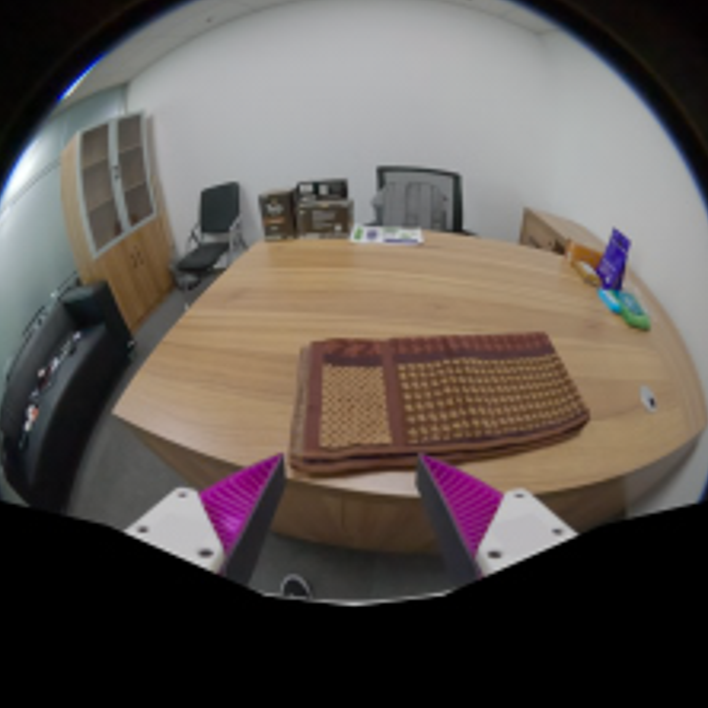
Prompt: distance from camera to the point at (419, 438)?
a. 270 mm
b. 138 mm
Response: a

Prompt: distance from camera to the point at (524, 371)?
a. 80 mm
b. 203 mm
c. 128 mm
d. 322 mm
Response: d

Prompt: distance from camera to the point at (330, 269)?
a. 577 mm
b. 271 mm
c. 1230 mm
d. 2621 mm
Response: a

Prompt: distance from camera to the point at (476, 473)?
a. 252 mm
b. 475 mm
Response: a

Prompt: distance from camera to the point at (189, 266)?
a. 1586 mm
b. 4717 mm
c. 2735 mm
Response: a

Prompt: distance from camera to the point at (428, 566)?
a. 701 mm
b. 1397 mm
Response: a

